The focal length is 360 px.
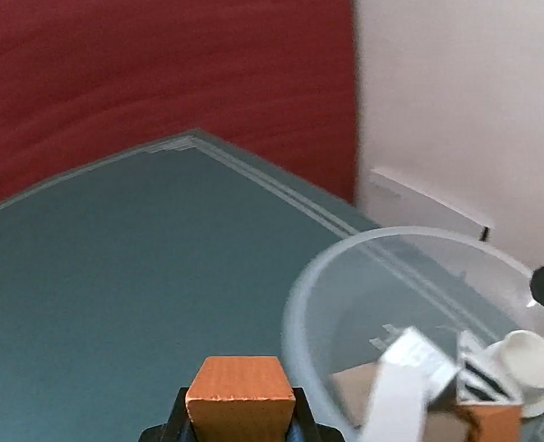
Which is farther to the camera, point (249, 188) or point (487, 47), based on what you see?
point (487, 47)

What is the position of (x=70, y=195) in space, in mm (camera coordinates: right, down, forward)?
(-286, -49, 456)

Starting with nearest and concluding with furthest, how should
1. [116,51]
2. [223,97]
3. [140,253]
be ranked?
[140,253] < [116,51] < [223,97]

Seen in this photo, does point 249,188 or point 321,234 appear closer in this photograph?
point 321,234

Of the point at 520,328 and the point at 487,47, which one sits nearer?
the point at 520,328

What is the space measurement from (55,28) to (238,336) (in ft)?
1.897

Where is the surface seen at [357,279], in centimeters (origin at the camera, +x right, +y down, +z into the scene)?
(6.1, 4.0, 24.4)

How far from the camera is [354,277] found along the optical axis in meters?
0.242

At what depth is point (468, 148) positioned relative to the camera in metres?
0.688

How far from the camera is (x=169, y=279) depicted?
27.9 centimetres

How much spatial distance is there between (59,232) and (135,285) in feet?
0.558

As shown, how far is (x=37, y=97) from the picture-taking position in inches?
18.92

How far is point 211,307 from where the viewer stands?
0.817ft

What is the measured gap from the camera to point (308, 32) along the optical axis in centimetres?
73.4

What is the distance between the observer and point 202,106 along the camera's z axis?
26.33 inches

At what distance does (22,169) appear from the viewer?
50.4 centimetres

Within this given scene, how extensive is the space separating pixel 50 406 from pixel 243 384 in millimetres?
170

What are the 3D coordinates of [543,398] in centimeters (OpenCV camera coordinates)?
(16.8, 9.4, 14.8)

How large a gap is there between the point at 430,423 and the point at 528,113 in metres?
0.655

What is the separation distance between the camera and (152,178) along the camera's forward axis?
468mm

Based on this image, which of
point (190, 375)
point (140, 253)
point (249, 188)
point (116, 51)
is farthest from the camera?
point (116, 51)

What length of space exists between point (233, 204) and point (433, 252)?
0.210 metres

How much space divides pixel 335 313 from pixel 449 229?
2.264 ft
